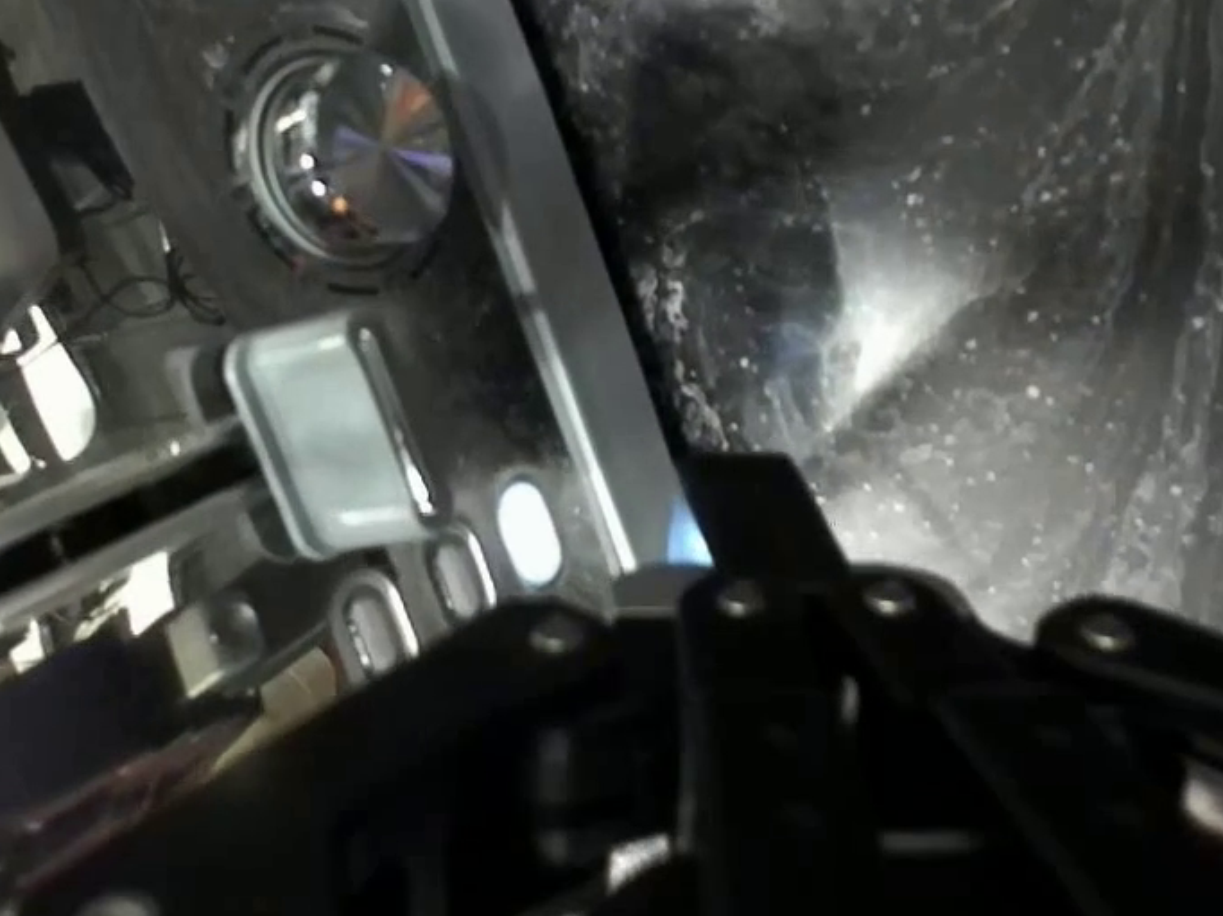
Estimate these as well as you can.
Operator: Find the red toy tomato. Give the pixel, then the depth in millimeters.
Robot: I can't answer that: there isn't a red toy tomato in the photo.
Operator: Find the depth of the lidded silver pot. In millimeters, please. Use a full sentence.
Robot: No lidded silver pot in view, so I can't say.
Operator: Locate the lit oval button and estimate the distance from the camera (millimeters).
Robot: <529, 533>, 207 mm
